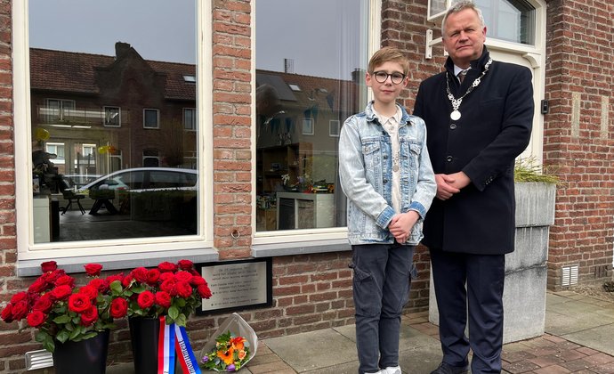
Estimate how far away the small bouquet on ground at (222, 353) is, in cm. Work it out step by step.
Opposite edges: (201, 357), (249, 357)
True size ≈ 30.1 cm
Size in the image = 249 - 201 = 48 px
Focal length ≈ 450 px
Distance from the camera = focal length * true size / size in the image = 450 * 30.1 / 48 = 282.2 cm
